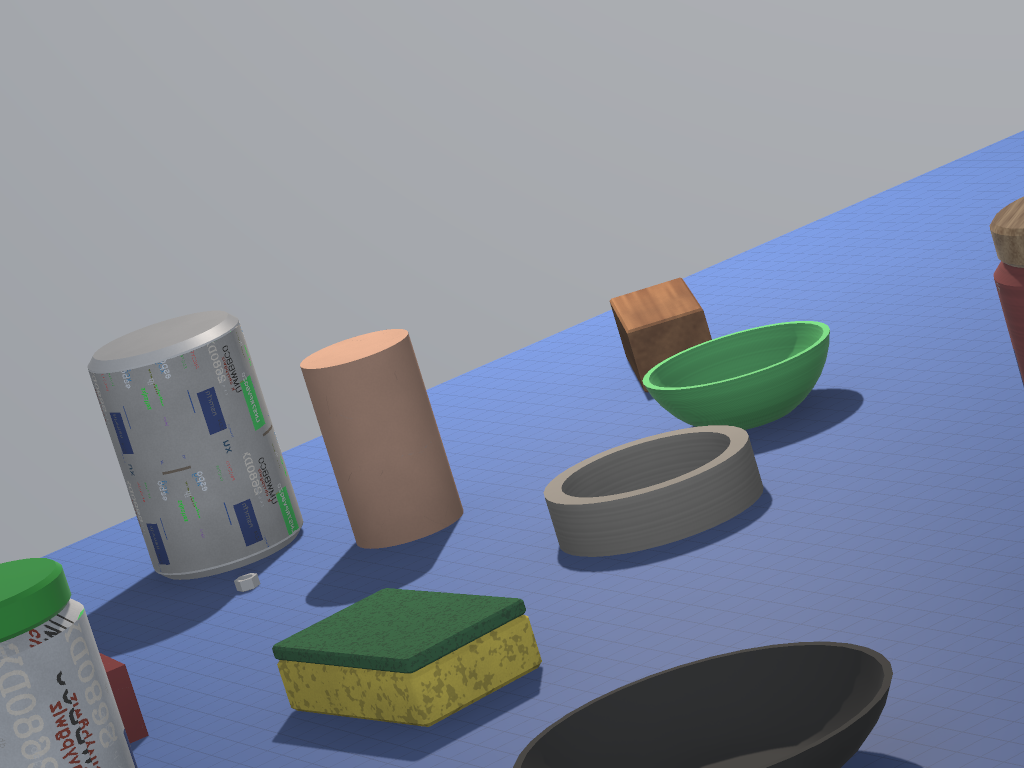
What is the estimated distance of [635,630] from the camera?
1542mm

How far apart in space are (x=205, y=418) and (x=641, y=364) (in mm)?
233

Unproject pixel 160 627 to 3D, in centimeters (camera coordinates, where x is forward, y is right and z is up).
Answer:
(175.7, -15.8, -10.9)

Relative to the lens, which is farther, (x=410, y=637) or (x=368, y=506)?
(x=368, y=506)

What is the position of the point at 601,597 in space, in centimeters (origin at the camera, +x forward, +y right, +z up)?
(159.9, 3.7, -8.7)

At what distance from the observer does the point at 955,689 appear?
1.365m

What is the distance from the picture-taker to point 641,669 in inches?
58.72

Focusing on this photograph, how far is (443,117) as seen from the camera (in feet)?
13.987

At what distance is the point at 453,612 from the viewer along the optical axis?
153.6cm

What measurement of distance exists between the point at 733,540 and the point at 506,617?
0.464 feet

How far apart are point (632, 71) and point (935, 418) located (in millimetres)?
2506

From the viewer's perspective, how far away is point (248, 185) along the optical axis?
434.6 cm

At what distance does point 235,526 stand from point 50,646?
1.111 feet

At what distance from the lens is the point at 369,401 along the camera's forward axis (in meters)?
1.758

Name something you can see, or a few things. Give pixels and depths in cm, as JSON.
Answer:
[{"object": "bowl", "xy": [742, 375], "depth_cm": 176.0}, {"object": "can", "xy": [196, 445], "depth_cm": 180.0}]

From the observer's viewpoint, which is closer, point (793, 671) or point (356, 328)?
point (793, 671)

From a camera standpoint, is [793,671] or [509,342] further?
[509,342]

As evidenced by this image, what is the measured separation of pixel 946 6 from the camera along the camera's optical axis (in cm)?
408.5
